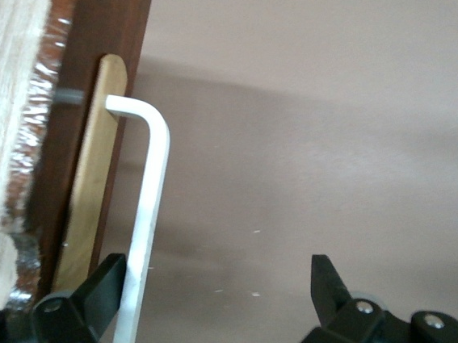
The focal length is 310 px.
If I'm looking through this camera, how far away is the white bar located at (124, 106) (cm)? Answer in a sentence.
The camera is 15.1 centimetres from the white bar located at (124, 106).
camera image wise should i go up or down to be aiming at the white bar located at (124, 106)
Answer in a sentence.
The gripper should go up.
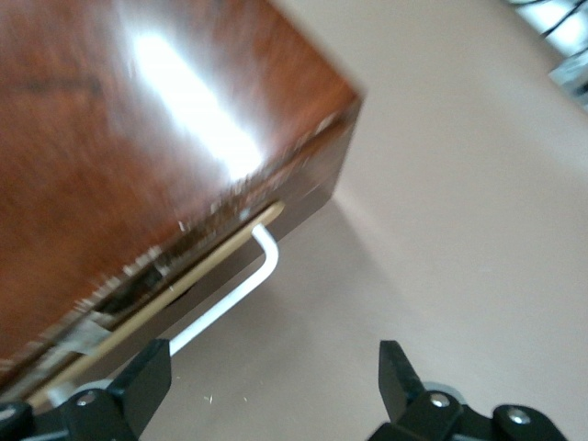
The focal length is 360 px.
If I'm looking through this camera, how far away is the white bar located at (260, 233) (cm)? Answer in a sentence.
The camera is 22.3 centimetres from the white bar located at (260, 233).
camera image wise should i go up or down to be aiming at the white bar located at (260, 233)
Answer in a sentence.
The gripper should go up.
